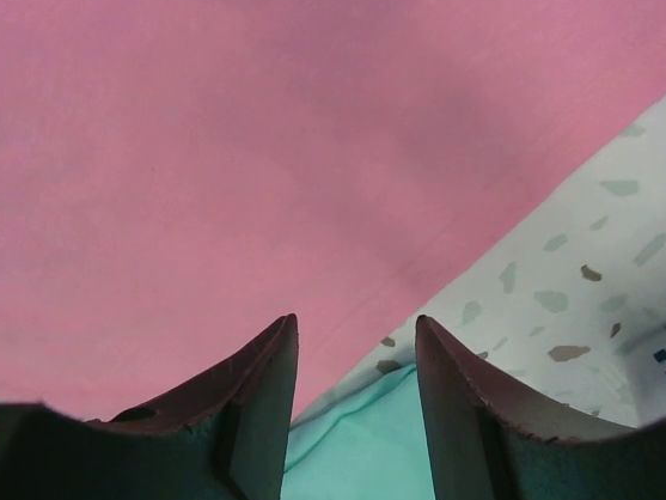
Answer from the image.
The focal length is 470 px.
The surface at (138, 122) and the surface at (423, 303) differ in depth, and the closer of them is the surface at (138, 122).
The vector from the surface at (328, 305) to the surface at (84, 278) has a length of 4.4 in.
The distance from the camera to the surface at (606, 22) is 6.2 in.
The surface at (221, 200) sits 7.8 in from the camera.
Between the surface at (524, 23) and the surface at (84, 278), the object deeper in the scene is the surface at (84, 278).
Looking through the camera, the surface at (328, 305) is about 9.0 in away.
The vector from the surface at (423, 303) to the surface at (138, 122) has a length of 5.8 in.
